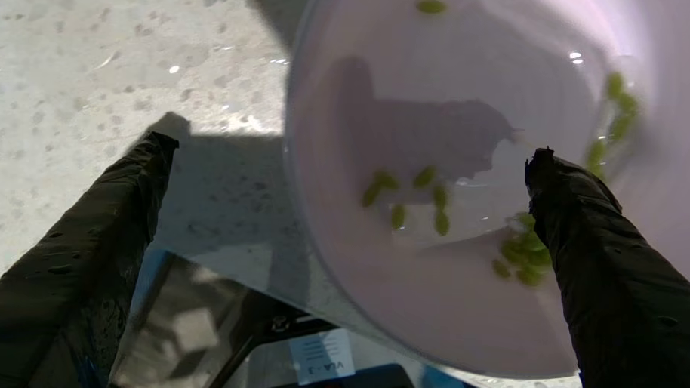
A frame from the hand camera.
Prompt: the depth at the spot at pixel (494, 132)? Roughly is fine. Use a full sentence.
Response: The camera is separated from the spot at pixel (494, 132) by 6in.

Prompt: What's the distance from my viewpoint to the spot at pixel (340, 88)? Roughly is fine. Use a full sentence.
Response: The spot at pixel (340, 88) appears at a camera distance of 6in.

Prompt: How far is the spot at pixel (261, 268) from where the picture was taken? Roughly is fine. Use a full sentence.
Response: The camera sees the spot at pixel (261, 268) at a depth of 6in.

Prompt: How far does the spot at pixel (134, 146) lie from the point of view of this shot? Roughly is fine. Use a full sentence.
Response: In camera coordinates, the spot at pixel (134, 146) has a depth of 5in.

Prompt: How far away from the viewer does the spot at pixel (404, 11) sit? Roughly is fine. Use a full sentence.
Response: The distance between the lens and the spot at pixel (404, 11) is 6in.

